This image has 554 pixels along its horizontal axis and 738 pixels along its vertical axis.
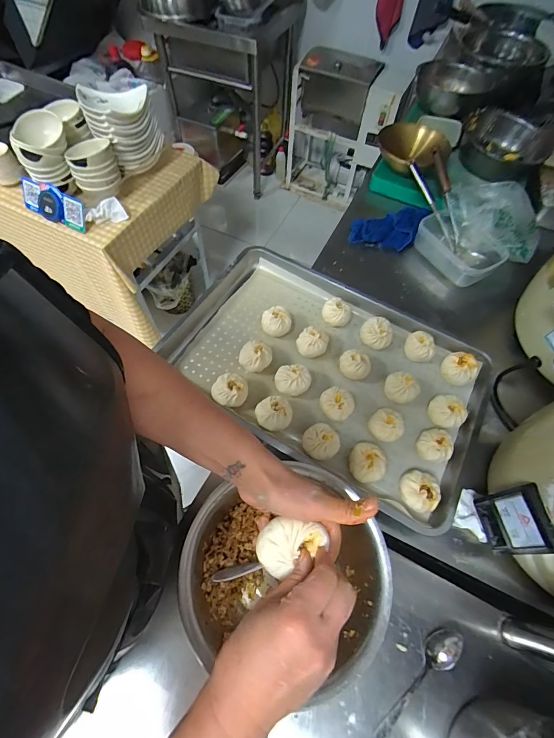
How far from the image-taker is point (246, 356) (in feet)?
2.159

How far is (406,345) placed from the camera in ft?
2.316

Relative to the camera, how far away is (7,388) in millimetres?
187

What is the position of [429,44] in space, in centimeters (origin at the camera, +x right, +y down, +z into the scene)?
(78.4, -166.6, 176.9)

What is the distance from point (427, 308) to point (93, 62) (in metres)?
2.449

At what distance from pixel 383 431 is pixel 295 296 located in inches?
14.27

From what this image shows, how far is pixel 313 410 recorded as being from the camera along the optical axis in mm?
656

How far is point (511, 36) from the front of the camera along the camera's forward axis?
1.299m

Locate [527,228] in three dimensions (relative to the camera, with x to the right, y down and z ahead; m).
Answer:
(0.572, -0.320, 0.786)

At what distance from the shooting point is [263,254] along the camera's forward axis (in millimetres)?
797

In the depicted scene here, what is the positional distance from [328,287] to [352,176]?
5.146 ft

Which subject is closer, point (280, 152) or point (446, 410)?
point (446, 410)

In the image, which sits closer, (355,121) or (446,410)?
(446,410)

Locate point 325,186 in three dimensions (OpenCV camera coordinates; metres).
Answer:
(0.302, -1.143, 2.162)

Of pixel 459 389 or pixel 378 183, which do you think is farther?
pixel 378 183

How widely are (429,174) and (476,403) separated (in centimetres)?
65.4

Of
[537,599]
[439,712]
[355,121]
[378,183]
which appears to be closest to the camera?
[439,712]

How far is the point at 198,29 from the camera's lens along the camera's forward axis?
5.185 feet

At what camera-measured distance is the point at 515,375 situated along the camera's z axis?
2.363ft

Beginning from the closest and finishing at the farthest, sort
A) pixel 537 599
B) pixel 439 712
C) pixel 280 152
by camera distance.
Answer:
pixel 439 712
pixel 537 599
pixel 280 152

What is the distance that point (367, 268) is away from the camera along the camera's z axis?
2.813ft

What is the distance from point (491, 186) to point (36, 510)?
1018mm

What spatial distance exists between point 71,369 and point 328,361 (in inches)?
21.04
